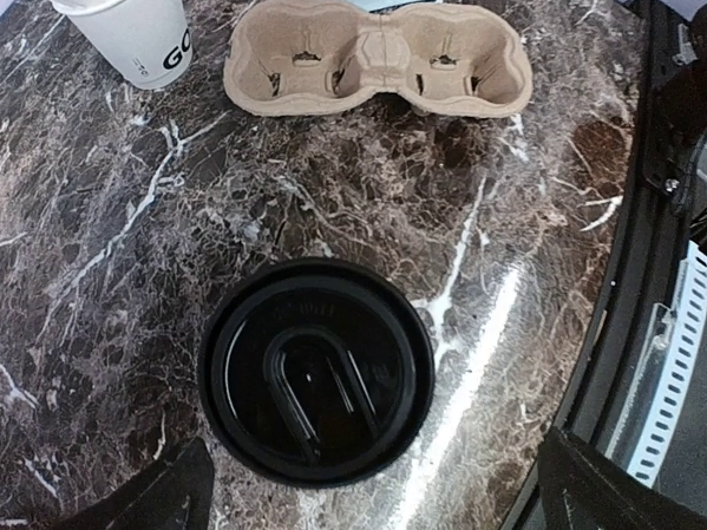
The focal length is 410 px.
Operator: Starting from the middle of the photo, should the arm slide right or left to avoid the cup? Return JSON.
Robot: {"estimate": "right"}
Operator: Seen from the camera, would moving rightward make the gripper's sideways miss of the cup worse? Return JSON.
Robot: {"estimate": "yes"}
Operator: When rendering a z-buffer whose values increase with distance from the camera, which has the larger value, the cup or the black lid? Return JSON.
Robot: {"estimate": "the cup"}
